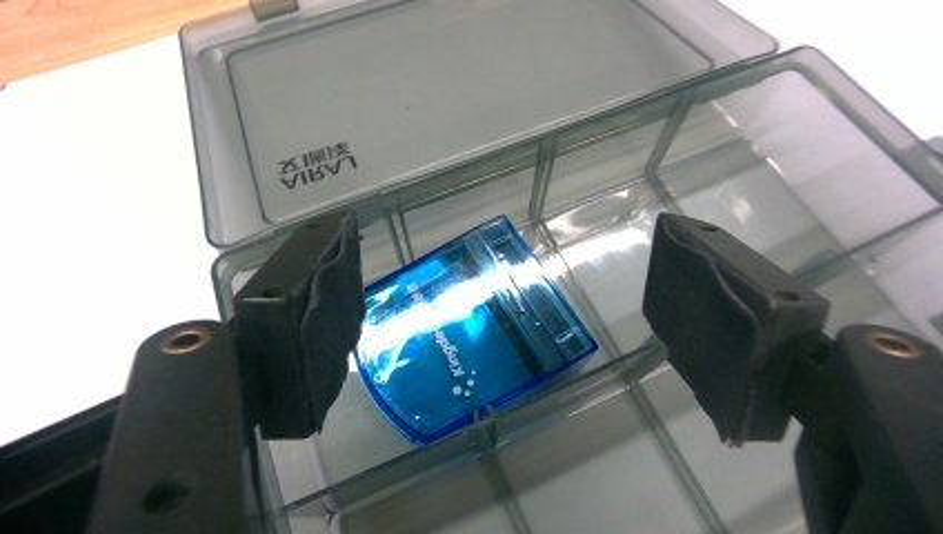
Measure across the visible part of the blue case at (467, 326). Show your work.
Actual span ≈ 5.8 cm
Opposite edges: (368, 386), (545, 280)
Apparent span = √((545 − 368)² + (386 − 280)²) = 206 px
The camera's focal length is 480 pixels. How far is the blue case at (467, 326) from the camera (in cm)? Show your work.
Depth = focal length × actual span ÷ apparent span = 480 × 5.8 ÷ 206 = 13.5 cm
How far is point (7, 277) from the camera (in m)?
0.167
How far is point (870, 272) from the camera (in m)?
0.165
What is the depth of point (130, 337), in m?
0.158
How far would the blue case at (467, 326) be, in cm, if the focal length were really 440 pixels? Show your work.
Depth = focal length × actual span ÷ apparent span = 440 × 5.8 ÷ 206 = 12.4 cm
